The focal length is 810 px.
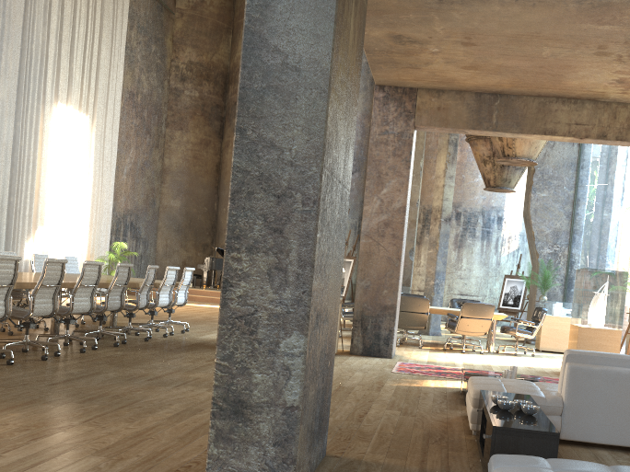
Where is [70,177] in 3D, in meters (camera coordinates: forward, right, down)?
(19.94, -5.80, -1.36)

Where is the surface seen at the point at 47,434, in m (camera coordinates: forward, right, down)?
(4.90, -1.61, 1.20)

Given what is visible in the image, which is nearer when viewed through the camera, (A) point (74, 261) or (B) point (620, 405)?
(B) point (620, 405)

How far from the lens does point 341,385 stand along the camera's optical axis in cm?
813

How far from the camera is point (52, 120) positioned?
1883 centimetres

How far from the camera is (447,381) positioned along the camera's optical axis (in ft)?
30.5

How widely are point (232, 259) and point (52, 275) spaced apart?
4.96 metres

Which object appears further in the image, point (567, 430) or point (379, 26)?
point (379, 26)

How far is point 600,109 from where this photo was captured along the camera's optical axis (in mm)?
11173

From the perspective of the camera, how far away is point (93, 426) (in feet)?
17.2

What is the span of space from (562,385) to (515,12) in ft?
12.8

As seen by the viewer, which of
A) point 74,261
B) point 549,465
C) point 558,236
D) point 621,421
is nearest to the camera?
point 549,465

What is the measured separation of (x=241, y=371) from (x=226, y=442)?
0.36m

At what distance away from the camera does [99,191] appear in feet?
70.4

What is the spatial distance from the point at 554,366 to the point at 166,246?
1649 centimetres

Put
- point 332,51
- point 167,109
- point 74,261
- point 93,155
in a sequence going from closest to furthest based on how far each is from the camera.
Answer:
1. point 332,51
2. point 74,261
3. point 93,155
4. point 167,109

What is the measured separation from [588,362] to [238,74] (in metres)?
22.2

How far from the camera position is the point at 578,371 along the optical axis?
5889 millimetres

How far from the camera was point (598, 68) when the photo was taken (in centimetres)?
965

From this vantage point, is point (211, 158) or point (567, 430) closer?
point (567, 430)

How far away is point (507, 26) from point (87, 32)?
559 inches

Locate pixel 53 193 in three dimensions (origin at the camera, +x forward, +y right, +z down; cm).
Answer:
(1918, -597, -93)

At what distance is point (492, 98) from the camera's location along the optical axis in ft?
37.5
